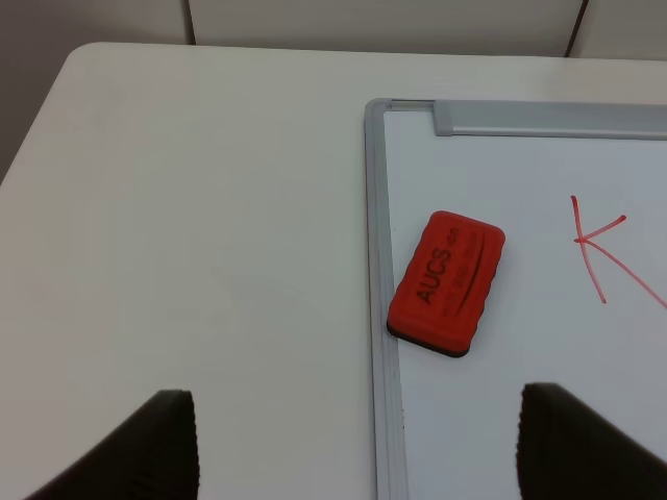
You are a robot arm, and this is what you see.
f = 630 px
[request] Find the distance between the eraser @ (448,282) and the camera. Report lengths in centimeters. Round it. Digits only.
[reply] 44
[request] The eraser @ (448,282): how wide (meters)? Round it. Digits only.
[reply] 0.06
